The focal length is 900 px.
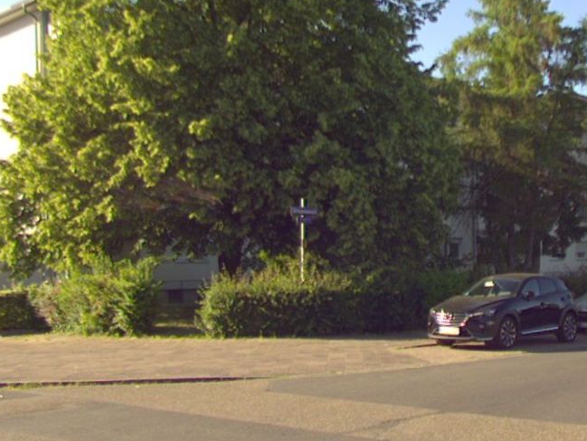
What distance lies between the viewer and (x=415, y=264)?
83.2ft

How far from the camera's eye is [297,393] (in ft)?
38.6

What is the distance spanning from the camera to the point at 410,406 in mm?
10161

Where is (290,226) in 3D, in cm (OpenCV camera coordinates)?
(-3, 19, 2579)

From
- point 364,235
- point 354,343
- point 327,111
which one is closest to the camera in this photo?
point 354,343

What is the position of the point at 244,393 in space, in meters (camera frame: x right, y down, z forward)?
(-0.62, 2.20, 11.79)

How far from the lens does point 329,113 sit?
2445cm

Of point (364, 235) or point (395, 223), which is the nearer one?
point (364, 235)

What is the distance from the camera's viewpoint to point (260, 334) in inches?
828

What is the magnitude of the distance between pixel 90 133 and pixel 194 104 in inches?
175

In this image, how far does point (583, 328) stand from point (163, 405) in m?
14.3

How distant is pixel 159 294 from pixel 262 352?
17.8 feet

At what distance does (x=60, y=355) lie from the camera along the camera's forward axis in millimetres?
18306

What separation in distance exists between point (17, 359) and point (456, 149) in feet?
41.3

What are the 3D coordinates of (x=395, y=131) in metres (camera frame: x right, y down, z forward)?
(2.73, -2.26, 23.85)

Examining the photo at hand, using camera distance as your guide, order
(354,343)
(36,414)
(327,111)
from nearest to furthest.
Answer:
(36,414)
(354,343)
(327,111)

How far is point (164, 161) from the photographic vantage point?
2266 cm

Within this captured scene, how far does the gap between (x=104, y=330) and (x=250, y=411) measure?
43.9ft

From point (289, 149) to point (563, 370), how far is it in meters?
13.2

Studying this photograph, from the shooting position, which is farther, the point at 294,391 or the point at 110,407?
the point at 294,391

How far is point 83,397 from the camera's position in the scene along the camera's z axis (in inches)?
466

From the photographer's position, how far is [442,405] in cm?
1020

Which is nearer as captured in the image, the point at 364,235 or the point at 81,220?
the point at 364,235
